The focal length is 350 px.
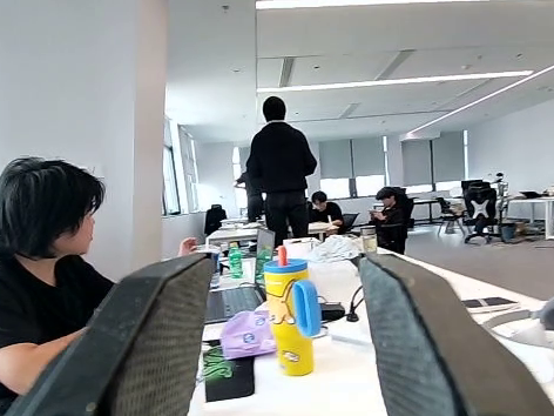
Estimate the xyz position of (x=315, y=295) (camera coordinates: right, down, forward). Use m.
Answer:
(0.064, 0.147, 0.583)

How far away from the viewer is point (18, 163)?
0.839 meters

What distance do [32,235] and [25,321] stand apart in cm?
19.0

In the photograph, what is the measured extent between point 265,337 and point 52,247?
55.1cm

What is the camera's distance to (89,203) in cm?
88.4

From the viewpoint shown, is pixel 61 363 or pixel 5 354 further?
pixel 5 354

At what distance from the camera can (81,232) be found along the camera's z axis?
876 millimetres

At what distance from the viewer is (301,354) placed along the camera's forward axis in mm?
623

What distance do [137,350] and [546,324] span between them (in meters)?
0.807

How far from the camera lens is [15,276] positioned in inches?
32.47

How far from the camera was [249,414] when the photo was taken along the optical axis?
0.518m

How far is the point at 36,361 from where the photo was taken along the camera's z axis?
0.702 meters

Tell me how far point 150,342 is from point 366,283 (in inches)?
2.06

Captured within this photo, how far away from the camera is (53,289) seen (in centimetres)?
88.3

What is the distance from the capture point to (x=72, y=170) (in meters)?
0.877

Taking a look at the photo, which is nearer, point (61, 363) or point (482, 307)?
point (61, 363)

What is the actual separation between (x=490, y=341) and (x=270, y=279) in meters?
0.583

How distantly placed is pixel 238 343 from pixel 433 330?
0.707 m

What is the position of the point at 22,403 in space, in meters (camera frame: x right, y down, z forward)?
(-0.037, 0.029, 0.050)

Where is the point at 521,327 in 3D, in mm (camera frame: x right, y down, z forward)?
(450, 219, 634)
